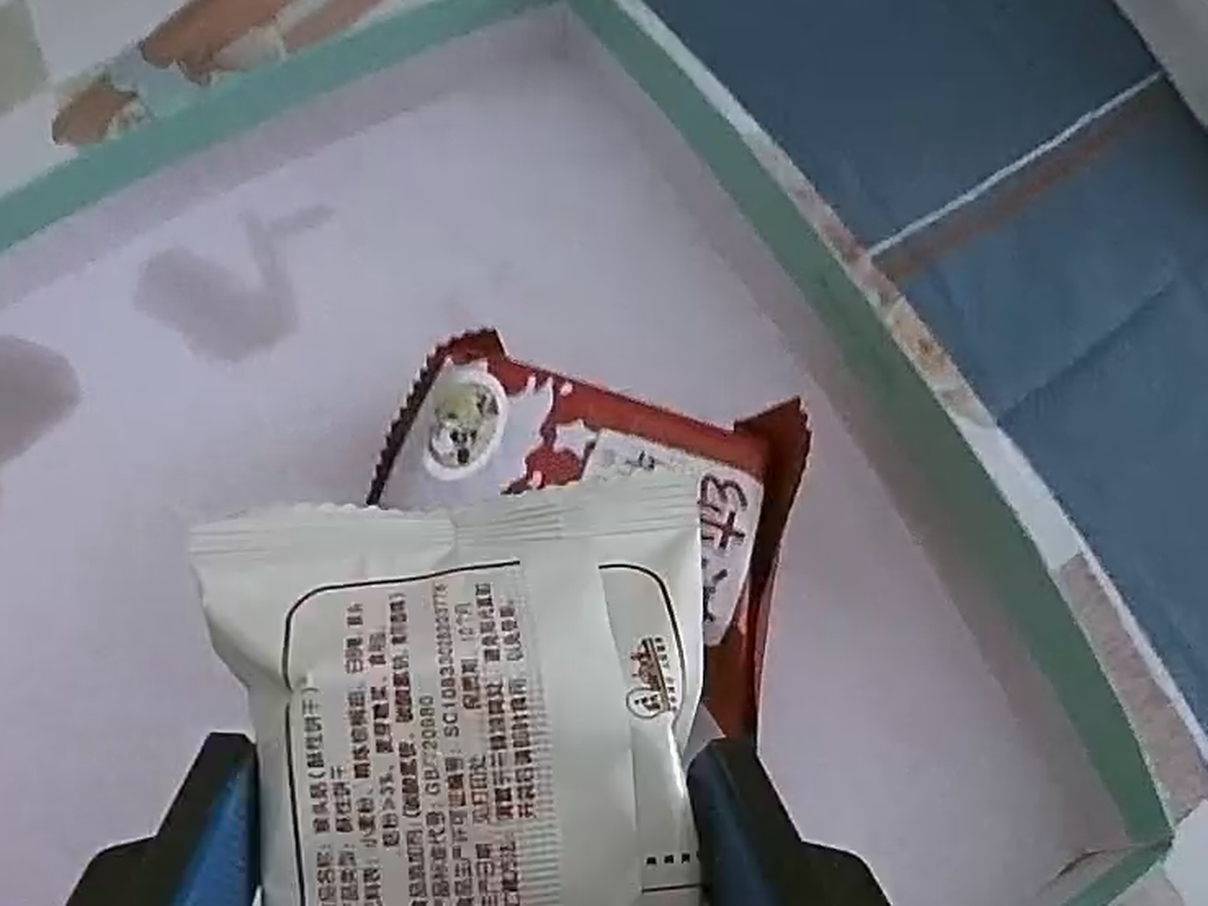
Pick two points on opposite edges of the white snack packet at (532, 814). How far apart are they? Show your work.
Physical size ≈ 4.7 cm
Edge pixels: (262, 833), (690, 803)
Size in the image = √((690 − 262)² + (833 − 803)²) = 429 px
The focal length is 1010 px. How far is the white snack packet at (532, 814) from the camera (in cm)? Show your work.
Distance from the camera = focal length × physical size ÷ size in the image = 1010 × 4.7 ÷ 429 = 11.1 cm
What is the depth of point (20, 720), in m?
0.193
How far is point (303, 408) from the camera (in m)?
0.212
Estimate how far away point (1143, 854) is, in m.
0.139
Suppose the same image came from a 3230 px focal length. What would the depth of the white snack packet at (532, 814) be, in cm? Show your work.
Distance from the camera = focal length × physical size ÷ size in the image = 3230 × 4.7 ÷ 429 = 35.4 cm
